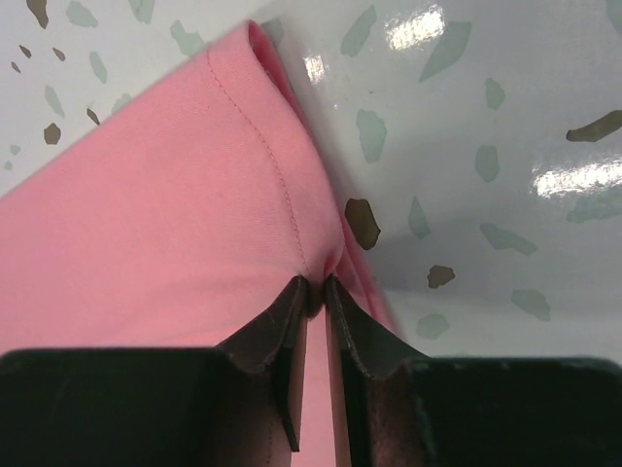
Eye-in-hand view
how far away is the point at 432,176 from the camera in this shot
Use millimetres.
=> 124
how far away is the point at 431,156 from the camera in this shot
Use millimetres.
=> 122
how far away is the point at 443,93 from the camera in this shot
Use millimetres.
=> 112
how far away is the point at 445,232 from the camera in this shot
Use millimetres.
=> 131
how far away is the point at 373,17 from the camera in this shot
Use millimetres.
=> 110
